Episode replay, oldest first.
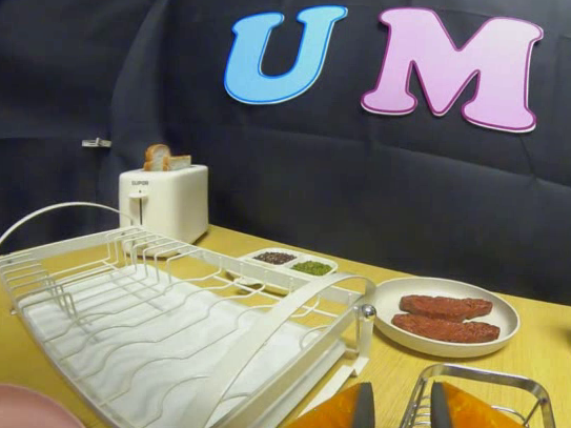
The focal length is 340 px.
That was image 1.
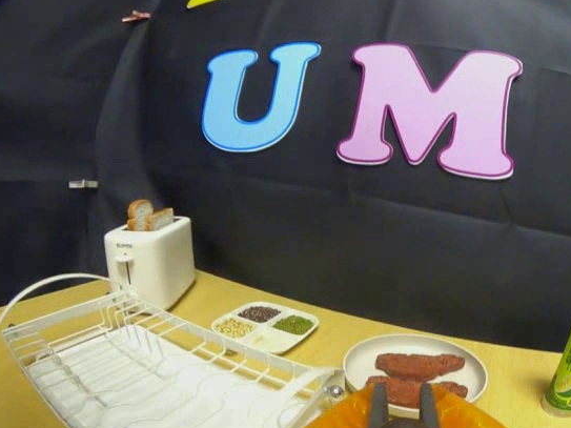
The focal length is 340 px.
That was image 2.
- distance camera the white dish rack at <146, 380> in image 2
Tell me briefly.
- It's about 39.4 centimeters away.
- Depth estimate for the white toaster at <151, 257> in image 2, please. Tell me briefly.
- I'd say 59.0 centimeters.
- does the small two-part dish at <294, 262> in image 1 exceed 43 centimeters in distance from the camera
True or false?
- True
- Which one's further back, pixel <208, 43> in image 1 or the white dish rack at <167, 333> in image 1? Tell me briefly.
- That's pixel <208, 43> in image 1.
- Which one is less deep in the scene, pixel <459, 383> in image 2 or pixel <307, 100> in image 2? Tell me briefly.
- That's pixel <459, 383> in image 2.
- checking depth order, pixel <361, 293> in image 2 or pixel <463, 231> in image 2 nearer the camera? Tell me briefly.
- Pixel <463, 231> in image 2 sits closer.
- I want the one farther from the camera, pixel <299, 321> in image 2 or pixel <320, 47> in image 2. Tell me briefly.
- Probably pixel <320, 47> in image 2.
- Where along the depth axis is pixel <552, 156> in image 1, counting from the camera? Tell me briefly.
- 50.5 centimeters.
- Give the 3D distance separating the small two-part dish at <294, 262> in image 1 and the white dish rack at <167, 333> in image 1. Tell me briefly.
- 30.8 centimeters or so.
